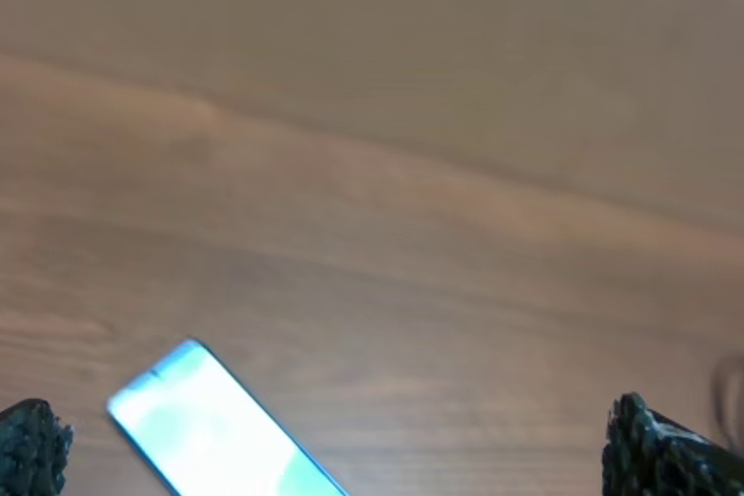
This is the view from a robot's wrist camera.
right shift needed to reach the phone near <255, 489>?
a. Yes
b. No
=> b.
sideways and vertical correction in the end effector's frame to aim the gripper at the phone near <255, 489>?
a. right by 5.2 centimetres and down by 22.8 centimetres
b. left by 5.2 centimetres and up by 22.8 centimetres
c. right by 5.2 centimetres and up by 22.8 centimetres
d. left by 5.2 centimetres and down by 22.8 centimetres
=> d.
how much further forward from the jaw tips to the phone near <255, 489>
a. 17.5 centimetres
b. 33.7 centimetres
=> a.
